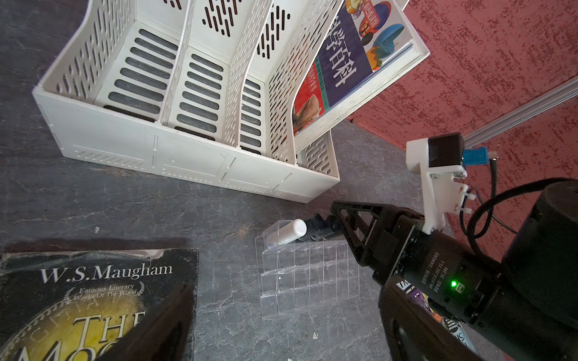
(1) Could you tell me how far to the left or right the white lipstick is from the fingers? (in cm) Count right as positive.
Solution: +0.3
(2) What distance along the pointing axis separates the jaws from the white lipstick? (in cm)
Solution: 11.4
